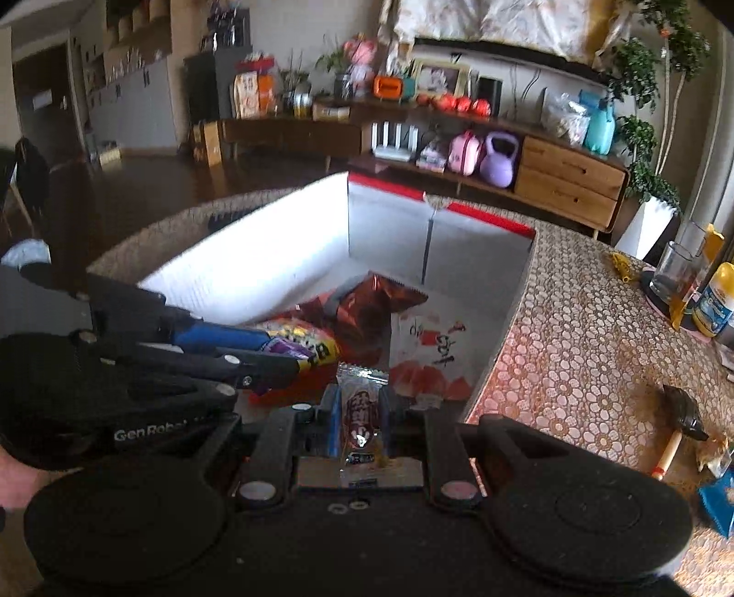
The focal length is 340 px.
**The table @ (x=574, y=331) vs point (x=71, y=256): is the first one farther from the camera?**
no

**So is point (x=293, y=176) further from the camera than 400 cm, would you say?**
no

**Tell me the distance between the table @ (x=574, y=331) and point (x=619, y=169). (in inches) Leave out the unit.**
51.2

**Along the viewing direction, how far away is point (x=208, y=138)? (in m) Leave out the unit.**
2.050

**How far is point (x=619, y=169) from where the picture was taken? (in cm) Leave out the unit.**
105.8

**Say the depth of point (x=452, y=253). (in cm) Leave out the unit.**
32.7

